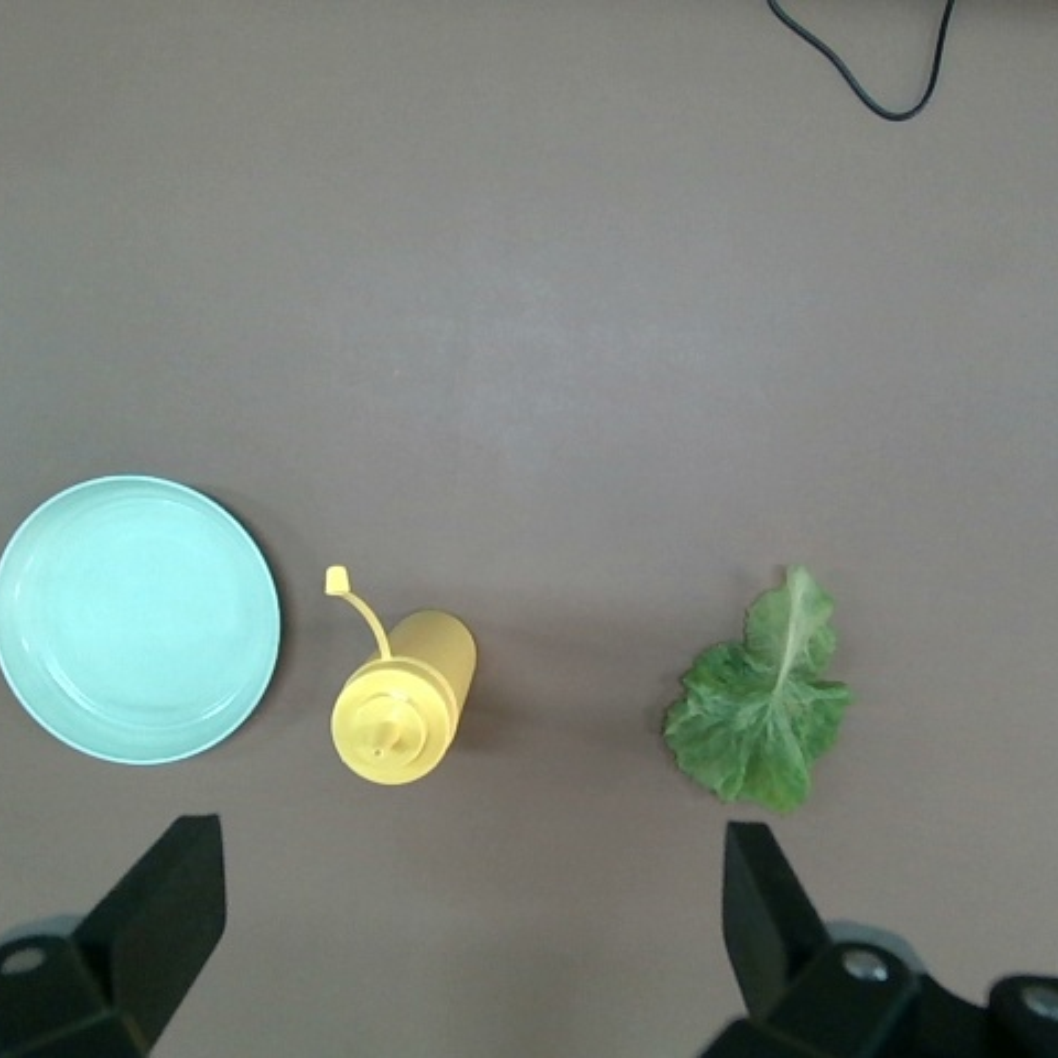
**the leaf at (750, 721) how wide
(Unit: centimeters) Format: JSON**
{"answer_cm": 10.4}

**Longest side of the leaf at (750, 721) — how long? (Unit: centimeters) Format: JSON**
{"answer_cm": 15.9}

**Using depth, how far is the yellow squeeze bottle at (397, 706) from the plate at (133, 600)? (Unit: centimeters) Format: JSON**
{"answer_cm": 27.0}

